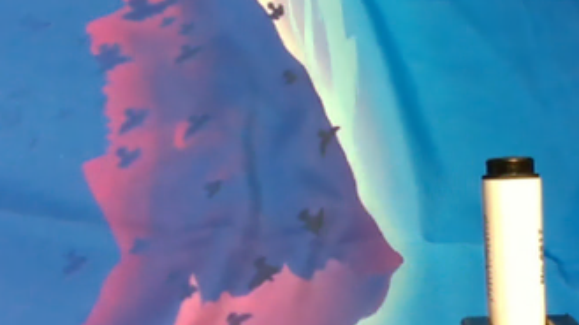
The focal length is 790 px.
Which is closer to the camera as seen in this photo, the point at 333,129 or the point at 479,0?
the point at 333,129

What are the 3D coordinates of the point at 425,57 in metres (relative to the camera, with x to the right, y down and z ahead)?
(0.079, -0.062, 0.458)

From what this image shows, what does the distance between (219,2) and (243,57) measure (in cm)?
3.5

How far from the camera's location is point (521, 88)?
0.475 m

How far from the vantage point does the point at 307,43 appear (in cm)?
43.1

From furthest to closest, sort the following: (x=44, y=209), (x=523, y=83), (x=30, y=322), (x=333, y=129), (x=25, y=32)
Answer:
(x=523, y=83)
(x=333, y=129)
(x=25, y=32)
(x=44, y=209)
(x=30, y=322)

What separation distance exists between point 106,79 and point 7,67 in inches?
1.62

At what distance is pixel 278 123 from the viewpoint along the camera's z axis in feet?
1.310

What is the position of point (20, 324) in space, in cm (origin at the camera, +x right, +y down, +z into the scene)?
(-10.1, 6.1, 31.7)

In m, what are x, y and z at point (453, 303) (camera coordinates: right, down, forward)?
(0.079, 0.068, 0.380)

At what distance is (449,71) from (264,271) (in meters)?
0.178

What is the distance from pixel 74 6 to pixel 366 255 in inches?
7.25

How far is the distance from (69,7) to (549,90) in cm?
28.2

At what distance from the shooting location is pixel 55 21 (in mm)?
390

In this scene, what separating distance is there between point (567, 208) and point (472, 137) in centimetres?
6.8

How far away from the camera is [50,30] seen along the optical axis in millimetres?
386

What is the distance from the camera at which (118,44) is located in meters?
0.394

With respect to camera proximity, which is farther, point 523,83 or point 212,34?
point 523,83

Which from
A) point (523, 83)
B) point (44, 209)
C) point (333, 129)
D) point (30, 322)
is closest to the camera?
point (30, 322)

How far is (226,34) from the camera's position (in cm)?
41.7

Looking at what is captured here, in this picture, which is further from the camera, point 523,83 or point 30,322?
point 523,83

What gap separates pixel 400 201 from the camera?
39.8cm

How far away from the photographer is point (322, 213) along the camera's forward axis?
15.04 inches
